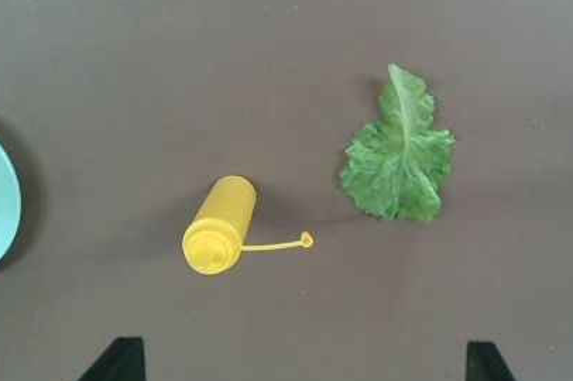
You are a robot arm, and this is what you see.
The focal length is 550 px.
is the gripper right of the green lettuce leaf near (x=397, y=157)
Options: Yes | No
No
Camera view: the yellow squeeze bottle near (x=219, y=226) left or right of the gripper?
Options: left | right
left
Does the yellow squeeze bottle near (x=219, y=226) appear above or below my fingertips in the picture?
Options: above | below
above
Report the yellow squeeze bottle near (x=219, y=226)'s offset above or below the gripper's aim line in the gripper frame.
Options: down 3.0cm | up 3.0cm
down 3.0cm
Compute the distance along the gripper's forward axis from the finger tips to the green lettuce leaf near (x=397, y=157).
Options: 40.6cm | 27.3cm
40.6cm
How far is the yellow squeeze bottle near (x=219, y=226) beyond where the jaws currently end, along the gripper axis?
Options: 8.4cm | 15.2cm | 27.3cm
27.3cm
